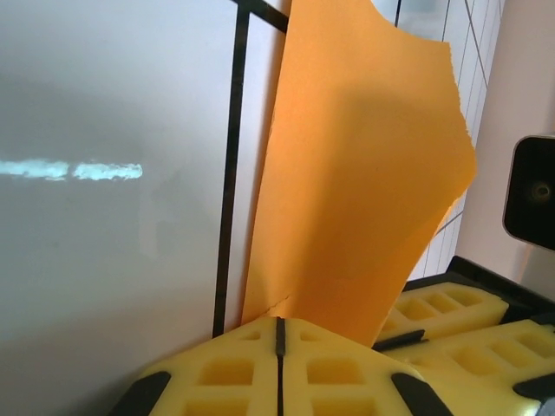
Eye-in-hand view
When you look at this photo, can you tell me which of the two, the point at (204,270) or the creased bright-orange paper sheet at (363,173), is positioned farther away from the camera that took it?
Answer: the creased bright-orange paper sheet at (363,173)
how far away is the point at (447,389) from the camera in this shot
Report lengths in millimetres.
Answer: ~82 mm
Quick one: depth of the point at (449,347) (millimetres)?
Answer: ~97 mm
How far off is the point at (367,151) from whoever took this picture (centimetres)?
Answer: ~10.7 cm
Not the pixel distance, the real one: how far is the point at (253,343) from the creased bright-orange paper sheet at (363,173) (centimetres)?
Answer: ~6.0 cm
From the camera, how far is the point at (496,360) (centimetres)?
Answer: ~9.3 cm
